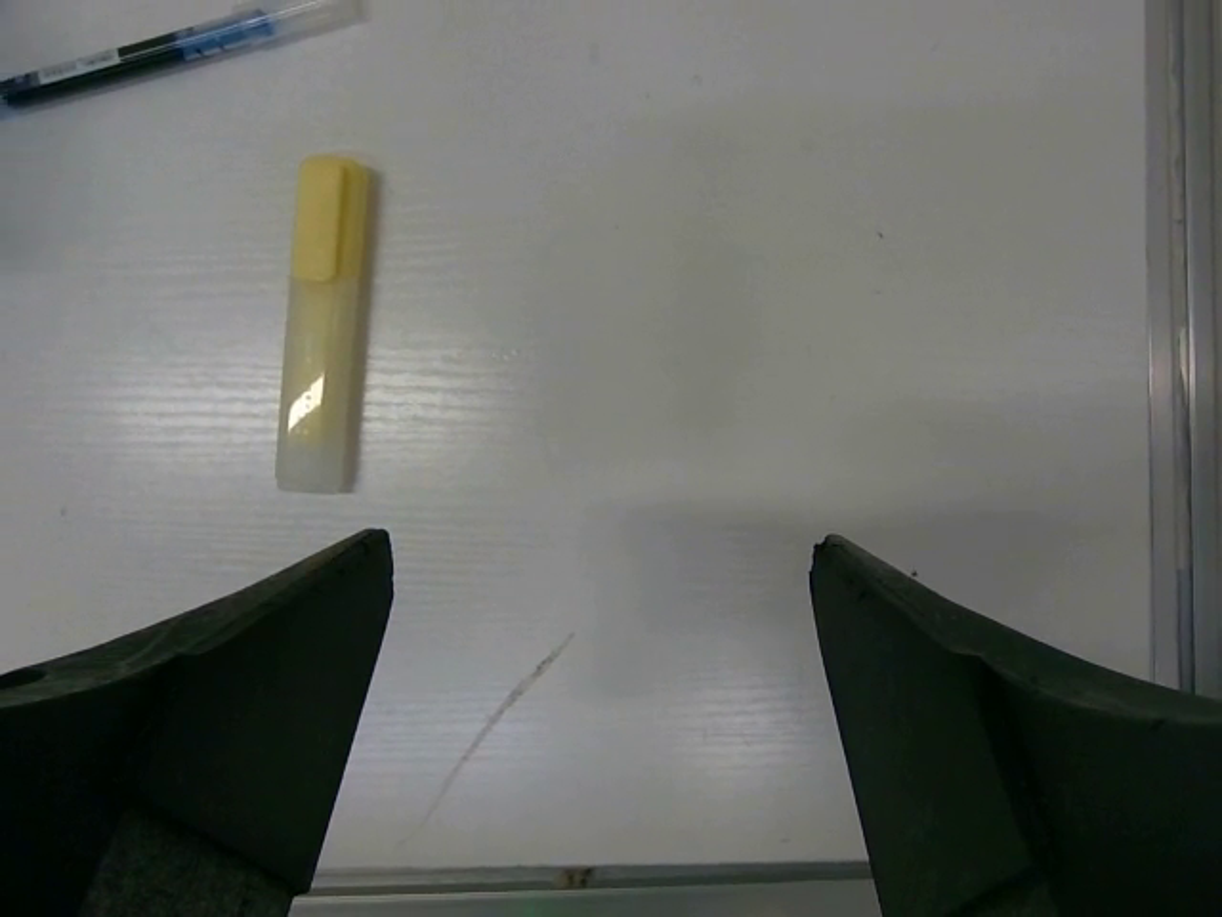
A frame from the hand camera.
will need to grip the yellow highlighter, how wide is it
0.024 meters or so.
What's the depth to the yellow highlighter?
Depth: 0.260 meters.
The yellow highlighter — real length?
Somewhere around 0.117 meters.
